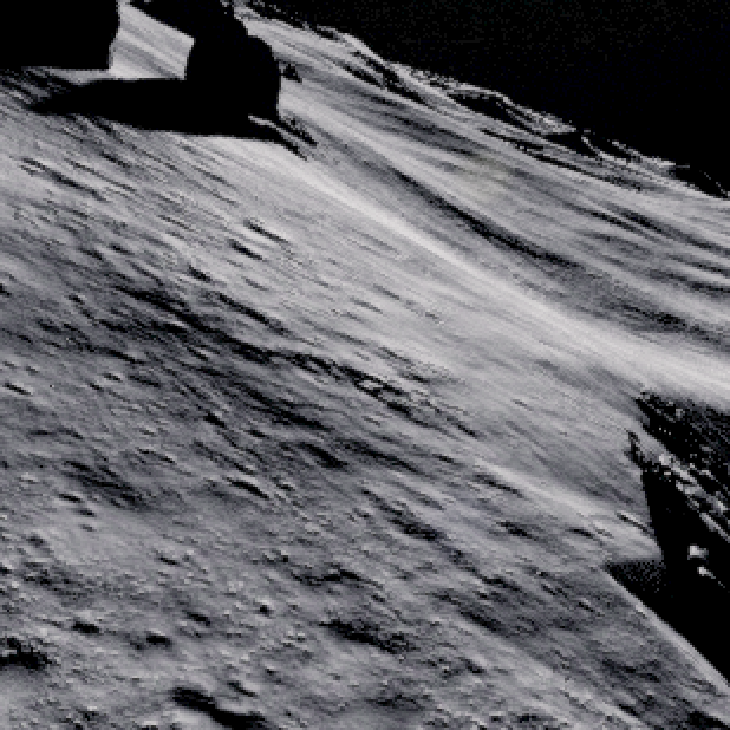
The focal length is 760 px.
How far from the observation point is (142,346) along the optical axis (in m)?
15.2

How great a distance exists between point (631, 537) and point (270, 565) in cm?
860

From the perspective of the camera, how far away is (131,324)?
15782mm

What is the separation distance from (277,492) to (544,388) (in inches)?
473

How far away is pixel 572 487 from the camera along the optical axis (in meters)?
17.0

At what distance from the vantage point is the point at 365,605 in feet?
35.0

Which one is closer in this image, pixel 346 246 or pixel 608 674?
pixel 608 674

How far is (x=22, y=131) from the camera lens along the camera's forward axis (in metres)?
25.2

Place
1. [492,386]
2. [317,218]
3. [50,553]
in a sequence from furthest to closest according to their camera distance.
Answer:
1. [317,218]
2. [492,386]
3. [50,553]

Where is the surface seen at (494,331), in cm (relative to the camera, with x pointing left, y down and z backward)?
(-469, -120, -2629)

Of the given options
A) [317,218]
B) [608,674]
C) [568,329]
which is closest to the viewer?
[608,674]

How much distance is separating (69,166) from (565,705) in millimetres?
20401

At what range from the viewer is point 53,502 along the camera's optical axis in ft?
34.8

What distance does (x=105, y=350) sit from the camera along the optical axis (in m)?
14.5

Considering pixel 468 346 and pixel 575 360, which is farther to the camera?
pixel 575 360

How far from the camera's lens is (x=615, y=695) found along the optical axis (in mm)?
10838

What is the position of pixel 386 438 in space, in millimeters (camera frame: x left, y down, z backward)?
(-515, 1446, -15391)

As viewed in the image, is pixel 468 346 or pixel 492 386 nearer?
pixel 492 386

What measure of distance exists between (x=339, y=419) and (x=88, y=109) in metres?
21.8

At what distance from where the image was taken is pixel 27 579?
9.32 m

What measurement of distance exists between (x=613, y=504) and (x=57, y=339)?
1213cm

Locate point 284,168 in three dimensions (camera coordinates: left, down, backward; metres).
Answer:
(4.20, -10.93, -42.40)

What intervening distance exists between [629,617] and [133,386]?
9381 mm
